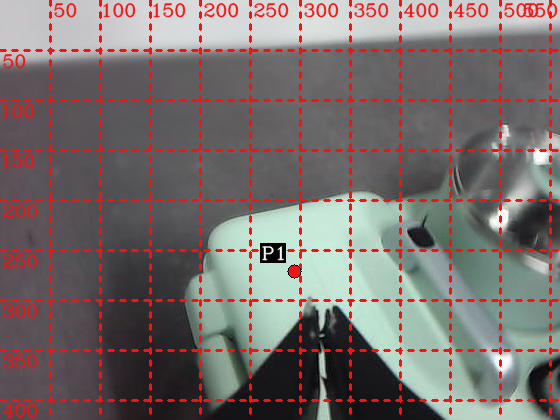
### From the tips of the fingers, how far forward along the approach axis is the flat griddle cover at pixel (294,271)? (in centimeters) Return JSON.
{"estimate_cm": 21.0}

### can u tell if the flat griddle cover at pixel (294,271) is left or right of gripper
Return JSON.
{"estimate": "left"}

